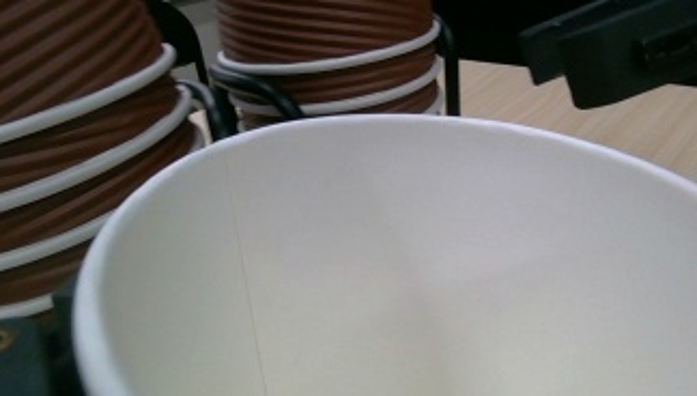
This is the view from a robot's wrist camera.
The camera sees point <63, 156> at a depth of 111 mm.
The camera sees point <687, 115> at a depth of 361 mm.
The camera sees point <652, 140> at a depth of 335 mm.
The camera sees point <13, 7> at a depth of 100 mm.
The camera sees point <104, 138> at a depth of 116 mm.
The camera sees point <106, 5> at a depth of 116 mm.
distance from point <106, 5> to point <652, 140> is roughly 363 mm
